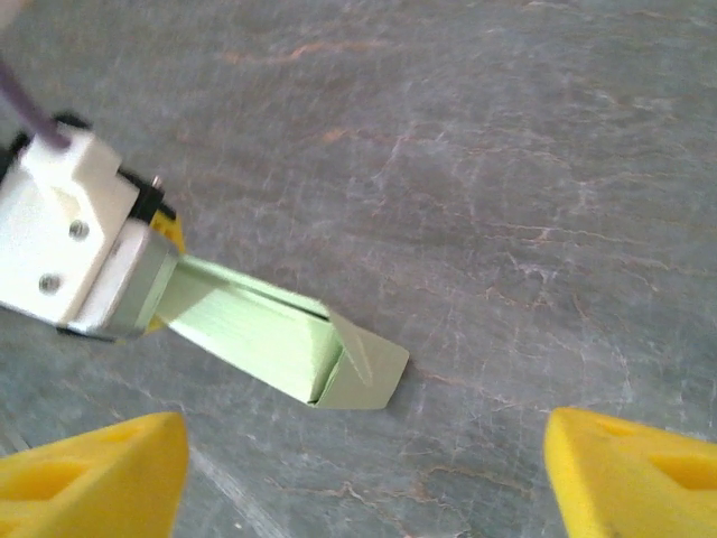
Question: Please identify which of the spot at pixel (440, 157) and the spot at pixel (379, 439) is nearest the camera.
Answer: spot at pixel (379, 439)

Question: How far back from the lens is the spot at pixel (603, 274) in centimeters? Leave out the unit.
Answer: 28.9

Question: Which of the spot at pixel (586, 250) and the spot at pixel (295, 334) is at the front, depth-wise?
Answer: spot at pixel (295, 334)

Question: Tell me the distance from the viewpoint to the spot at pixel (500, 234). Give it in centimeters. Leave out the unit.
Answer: 31.6

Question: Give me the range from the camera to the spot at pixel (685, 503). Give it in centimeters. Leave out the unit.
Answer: 5.8

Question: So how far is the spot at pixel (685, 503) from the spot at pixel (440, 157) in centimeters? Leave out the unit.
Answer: 31.6

